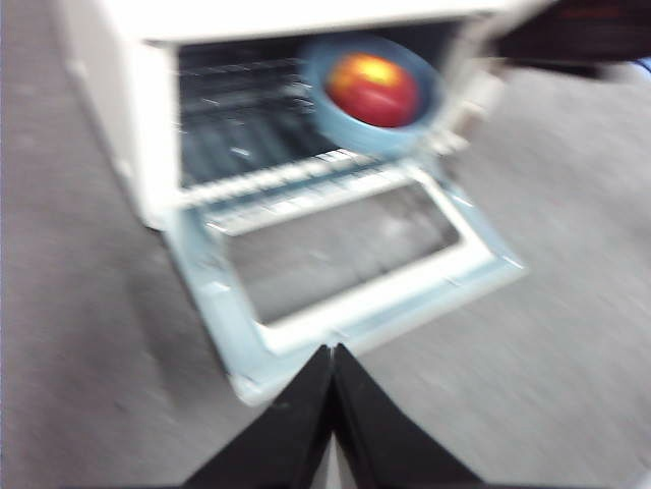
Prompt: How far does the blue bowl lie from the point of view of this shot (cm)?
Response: Approx. 41.5 centimetres

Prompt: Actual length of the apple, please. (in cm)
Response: Approx. 8.8 centimetres

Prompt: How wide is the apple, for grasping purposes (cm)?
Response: Approx. 5.9 centimetres

